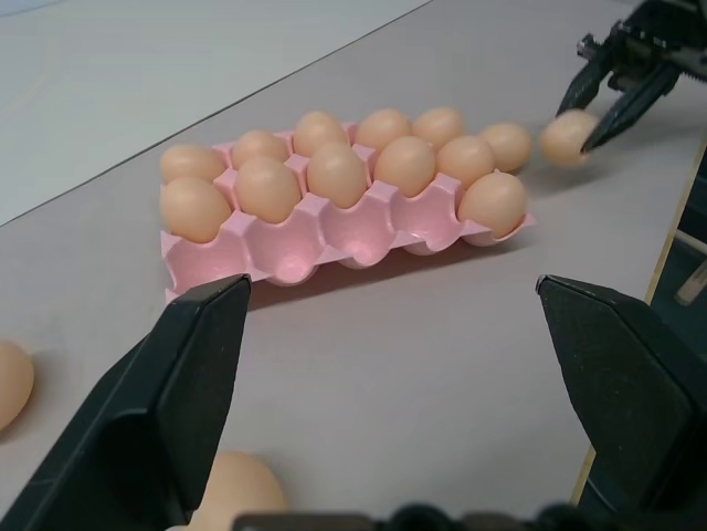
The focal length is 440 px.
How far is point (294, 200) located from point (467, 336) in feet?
0.429

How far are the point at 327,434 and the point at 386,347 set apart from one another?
5.7 centimetres

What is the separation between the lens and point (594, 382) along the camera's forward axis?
0.081m

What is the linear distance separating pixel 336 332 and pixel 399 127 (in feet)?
0.517

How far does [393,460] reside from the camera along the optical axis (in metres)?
0.201

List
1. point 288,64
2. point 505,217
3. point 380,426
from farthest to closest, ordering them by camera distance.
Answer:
point 288,64, point 505,217, point 380,426

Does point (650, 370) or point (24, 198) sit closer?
point (650, 370)

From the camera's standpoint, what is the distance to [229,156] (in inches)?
11.80

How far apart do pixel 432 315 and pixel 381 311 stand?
3.0 centimetres

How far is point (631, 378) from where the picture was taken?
0.231 ft

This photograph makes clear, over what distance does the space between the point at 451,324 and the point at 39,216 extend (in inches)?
11.42

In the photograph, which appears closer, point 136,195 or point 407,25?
point 136,195

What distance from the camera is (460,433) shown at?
0.211 m

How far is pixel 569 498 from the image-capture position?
19.4 centimetres

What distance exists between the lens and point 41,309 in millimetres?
250

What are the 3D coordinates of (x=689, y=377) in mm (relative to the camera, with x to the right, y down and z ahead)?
(48, 16, 61)

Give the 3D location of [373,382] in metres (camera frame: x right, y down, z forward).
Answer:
(0.010, 0.060, 0.227)

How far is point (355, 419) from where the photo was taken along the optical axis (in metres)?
0.214

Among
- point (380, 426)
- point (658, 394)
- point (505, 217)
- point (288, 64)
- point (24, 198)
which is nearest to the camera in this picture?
point (658, 394)

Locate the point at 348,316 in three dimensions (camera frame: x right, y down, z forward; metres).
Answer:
(-0.003, 0.029, 0.254)

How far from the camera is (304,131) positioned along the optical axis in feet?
0.997

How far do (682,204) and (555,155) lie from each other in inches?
4.26
